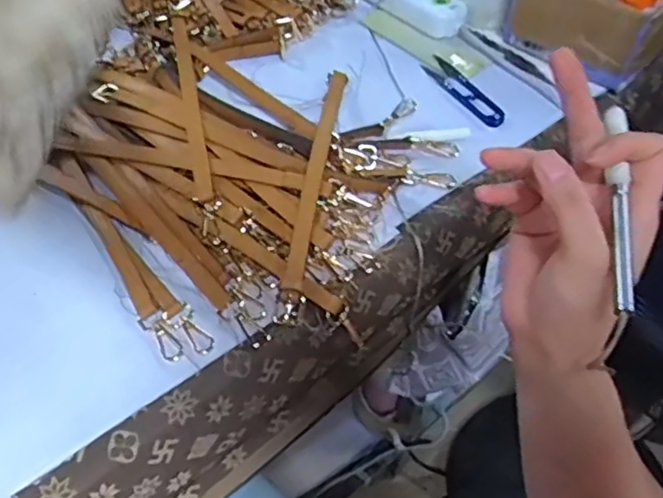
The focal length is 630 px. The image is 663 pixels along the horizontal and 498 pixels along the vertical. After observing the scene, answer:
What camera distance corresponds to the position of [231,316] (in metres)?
0.472

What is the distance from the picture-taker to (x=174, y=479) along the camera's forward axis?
46.2cm

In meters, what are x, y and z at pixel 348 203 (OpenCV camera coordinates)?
(0.014, -0.039, 0.529)

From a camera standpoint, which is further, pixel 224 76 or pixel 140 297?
pixel 224 76

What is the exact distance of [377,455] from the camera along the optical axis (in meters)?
0.995

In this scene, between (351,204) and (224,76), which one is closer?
(351,204)

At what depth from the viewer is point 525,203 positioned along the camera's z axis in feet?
1.151

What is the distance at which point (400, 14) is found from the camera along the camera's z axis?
0.713 metres

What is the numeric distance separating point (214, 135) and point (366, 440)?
0.628 m

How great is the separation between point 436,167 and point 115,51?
356mm

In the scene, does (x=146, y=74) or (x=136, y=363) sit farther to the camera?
(x=146, y=74)

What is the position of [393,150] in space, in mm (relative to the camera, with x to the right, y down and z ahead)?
(57, -91, 575)

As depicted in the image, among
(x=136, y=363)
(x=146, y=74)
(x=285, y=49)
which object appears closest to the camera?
(x=136, y=363)

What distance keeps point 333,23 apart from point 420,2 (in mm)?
101

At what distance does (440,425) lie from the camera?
107.2 cm

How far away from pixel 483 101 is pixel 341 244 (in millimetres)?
225

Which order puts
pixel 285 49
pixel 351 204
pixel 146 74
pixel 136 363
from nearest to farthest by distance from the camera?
pixel 136 363, pixel 351 204, pixel 146 74, pixel 285 49

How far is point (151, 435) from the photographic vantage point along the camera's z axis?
0.428m

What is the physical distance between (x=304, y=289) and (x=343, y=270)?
0.042 metres

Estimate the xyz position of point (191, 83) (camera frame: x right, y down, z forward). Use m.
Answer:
(-0.132, -0.156, 0.577)

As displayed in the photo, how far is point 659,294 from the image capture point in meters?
0.488

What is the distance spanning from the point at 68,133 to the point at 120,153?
0.062 metres

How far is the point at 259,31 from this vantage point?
672 mm
